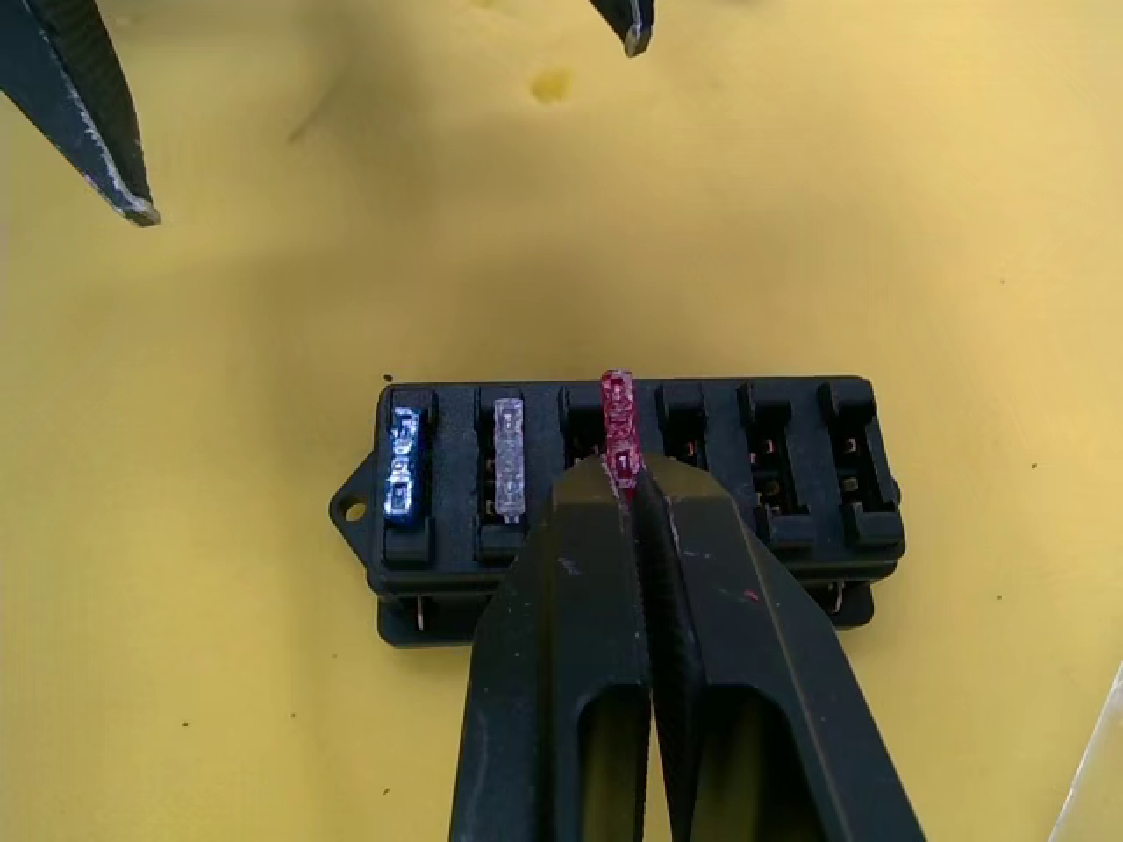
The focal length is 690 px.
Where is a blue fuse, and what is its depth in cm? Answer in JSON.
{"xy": [404, 481], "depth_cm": 11.7}
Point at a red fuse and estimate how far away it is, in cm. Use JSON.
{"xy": [618, 395], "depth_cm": 10.5}
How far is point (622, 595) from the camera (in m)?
0.066
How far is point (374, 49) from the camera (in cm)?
18.5
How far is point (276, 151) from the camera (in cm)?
17.0
